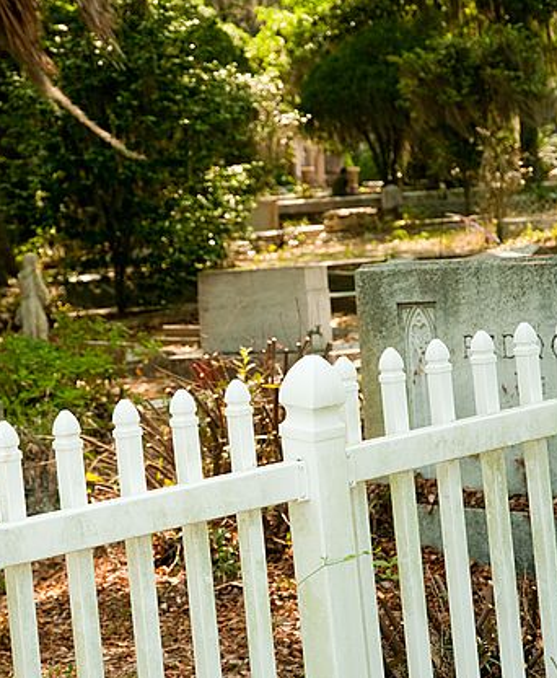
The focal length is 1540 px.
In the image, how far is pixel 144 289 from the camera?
16.0 meters

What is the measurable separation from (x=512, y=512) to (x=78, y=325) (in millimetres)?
6452

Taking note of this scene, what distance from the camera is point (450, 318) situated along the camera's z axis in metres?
6.28

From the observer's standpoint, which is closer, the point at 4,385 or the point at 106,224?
the point at 4,385

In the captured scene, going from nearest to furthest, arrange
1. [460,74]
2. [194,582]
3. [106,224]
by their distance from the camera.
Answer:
[194,582] → [106,224] → [460,74]

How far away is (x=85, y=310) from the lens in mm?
16390

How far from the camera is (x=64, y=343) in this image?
10.5 m

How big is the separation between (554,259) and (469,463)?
89 cm

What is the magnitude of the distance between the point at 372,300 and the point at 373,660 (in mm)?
2832

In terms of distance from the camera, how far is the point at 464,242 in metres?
19.1

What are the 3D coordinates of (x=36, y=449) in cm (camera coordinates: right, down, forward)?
(-113, 51, 718)

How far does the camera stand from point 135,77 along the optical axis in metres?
15.3

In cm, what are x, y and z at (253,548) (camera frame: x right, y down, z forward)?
(-6, 47, 348)

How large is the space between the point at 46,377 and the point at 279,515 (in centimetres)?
293

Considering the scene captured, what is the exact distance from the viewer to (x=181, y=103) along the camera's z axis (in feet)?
50.0

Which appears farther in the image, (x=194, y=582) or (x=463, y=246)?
(x=463, y=246)

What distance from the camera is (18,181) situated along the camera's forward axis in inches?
614

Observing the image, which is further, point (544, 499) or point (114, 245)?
point (114, 245)

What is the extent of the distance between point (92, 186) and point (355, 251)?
6672mm

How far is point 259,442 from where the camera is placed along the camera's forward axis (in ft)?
20.9

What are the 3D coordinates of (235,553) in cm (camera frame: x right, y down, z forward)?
(-17, 84, 601)

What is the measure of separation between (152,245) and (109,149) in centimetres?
111

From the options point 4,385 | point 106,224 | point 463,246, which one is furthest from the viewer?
point 463,246
